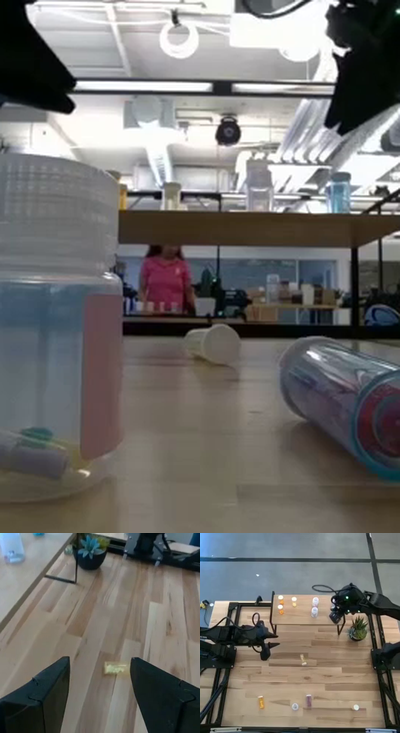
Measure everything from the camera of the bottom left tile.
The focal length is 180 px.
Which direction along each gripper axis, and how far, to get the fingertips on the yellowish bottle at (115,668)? 4 centimeters right, then 13 centimeters down, then 21 centimeters forward
